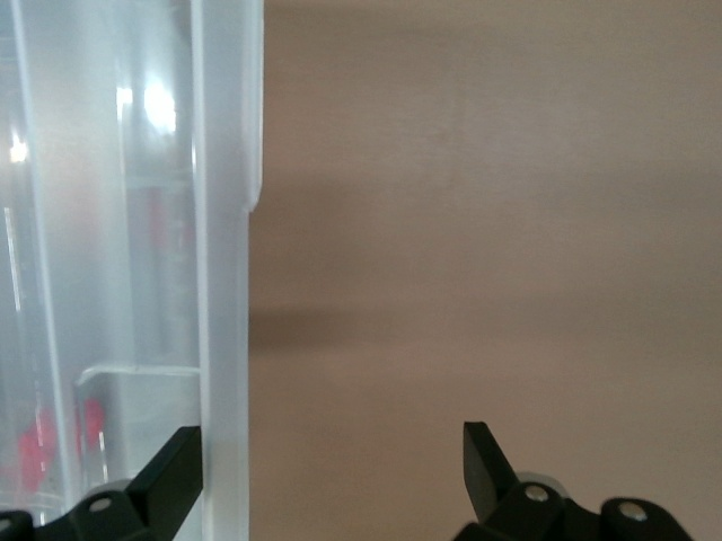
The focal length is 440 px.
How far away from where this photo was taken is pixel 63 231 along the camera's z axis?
9.13 inches

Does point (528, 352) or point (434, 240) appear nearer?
point (434, 240)

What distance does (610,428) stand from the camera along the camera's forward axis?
0.351m

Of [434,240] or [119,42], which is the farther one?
[434,240]

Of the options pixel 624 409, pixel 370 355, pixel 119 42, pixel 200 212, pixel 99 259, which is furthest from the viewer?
pixel 624 409

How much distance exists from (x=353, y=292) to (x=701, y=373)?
28.7 centimetres

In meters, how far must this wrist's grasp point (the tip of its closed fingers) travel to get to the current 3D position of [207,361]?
0.056

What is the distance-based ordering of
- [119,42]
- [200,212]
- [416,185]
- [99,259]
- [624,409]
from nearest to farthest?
[200,212], [119,42], [99,259], [416,185], [624,409]

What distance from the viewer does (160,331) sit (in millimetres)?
240

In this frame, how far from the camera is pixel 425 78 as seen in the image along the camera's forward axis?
0.281 metres

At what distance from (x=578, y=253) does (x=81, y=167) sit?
12.50 inches

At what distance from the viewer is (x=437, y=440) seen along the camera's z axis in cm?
34.3

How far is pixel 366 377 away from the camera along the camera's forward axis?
1.072 ft

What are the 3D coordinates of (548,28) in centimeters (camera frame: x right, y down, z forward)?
(11.9, -15.7, 27.8)

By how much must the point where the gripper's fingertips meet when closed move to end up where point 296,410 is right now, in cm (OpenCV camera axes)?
(-4.0, 4.5, 16.5)

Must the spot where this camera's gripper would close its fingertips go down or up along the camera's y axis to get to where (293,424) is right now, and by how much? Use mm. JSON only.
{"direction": "down", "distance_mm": 56}

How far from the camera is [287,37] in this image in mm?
269

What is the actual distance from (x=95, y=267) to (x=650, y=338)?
0.385 metres

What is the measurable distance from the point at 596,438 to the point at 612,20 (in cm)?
30.9

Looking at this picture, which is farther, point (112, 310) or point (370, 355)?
point (370, 355)

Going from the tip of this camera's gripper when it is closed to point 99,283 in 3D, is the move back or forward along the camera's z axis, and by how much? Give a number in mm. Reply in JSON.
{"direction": "forward", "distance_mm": 73}

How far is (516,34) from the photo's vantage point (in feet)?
0.911

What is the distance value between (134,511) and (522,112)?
0.296 m

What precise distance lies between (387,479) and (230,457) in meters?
0.211

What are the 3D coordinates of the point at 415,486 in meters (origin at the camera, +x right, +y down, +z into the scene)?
(0.042, 0.173, 0.351)

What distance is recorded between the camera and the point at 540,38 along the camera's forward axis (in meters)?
0.279

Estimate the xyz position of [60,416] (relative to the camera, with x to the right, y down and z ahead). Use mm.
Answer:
(-174, 83, 248)
